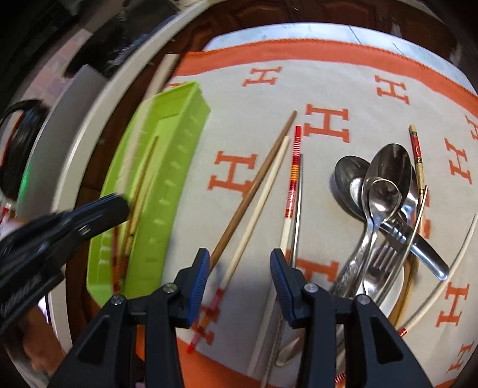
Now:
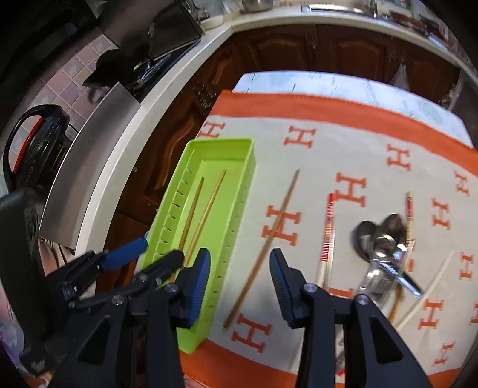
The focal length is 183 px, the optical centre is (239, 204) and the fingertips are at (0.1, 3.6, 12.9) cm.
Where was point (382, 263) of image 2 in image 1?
[384, 223]
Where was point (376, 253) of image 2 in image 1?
[371, 205]
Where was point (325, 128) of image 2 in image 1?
[293, 64]
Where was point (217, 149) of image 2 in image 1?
[169, 104]
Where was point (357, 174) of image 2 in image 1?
[335, 105]
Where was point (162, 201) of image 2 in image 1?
[111, 165]
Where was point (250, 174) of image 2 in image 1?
[197, 119]
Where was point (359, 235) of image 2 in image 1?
[342, 177]
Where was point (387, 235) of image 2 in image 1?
[387, 179]
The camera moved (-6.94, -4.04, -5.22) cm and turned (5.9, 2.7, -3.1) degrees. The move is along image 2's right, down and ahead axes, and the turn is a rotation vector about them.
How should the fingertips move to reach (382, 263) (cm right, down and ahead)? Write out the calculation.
In image 1: (384, 223)
Lens distortion: too large to triangulate
Depth by eye ≈ 15.9 cm
Right of the camera ≈ 17.0 cm
Down from the camera ≈ 7.0 cm
Offset = (right, down, depth) - fingertips = (17.0, 7.0, 15.9) - (0.1, 3.6, 12.9) = (16.9, 3.4, 3.0) cm
Is that point where the fingertips would close? no
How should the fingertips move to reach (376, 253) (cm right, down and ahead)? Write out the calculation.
In image 1: (371, 205)
Lens distortion: too large to triangulate
Depth by eye ≈ 16.6 cm
Right of the camera ≈ 16.3 cm
Down from the camera ≈ 5.8 cm
Offset = (right, down, depth) - fingertips = (16.3, 5.8, 16.6) - (0.1, 3.6, 12.9) = (16.2, 2.2, 3.7) cm
Is that point where the fingertips would close? no
